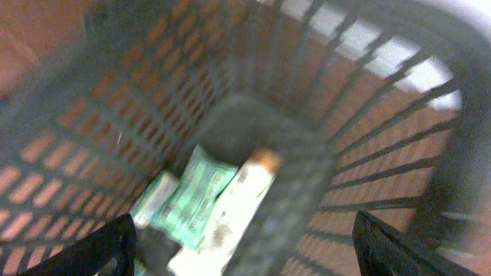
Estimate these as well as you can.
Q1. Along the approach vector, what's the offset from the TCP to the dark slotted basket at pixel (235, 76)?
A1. 34.2 centimeters

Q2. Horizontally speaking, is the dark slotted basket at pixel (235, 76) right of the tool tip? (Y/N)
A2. N

